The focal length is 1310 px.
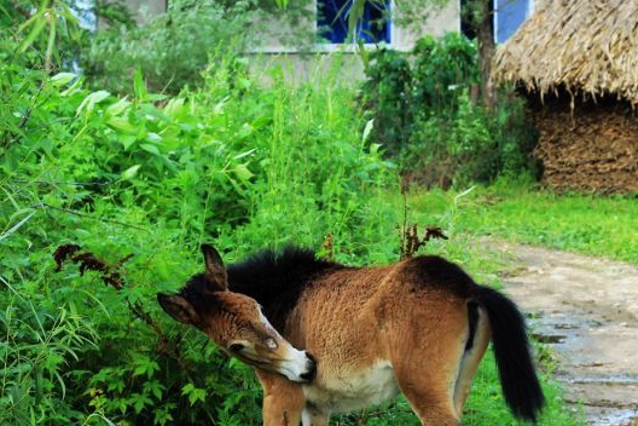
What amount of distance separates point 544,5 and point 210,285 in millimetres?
14189

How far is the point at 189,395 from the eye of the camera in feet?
18.1

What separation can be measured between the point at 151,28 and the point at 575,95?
6002 millimetres

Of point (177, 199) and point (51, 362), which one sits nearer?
point (51, 362)

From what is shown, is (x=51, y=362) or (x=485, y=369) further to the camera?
(x=485, y=369)

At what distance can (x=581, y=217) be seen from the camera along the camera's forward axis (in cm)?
1577

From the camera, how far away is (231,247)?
21.8 feet

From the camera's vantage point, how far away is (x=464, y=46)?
66.6 feet

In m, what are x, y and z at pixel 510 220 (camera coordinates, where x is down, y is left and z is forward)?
(0.09, -2.31, 15.70)

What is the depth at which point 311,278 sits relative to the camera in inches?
205

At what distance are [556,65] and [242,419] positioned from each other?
12.6 m

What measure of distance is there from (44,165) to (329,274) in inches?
45.9

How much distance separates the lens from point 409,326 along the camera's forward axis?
473 centimetres

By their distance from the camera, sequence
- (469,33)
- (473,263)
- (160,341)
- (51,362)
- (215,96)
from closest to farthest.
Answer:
(51,362) < (160,341) < (215,96) < (473,263) < (469,33)

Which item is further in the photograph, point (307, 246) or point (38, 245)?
point (307, 246)

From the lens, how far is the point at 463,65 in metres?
20.3

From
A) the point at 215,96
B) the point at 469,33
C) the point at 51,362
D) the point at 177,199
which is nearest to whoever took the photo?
the point at 51,362

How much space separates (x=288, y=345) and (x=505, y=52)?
1392cm

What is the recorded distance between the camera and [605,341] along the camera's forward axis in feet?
30.3

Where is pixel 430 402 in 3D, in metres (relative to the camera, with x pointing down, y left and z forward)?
(0.68, -0.40, 4.70)

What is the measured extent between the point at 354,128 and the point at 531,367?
156 inches

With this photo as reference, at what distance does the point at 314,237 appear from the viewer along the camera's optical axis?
22.5 ft

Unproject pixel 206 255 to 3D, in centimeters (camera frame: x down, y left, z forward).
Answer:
(16, 42, 489)
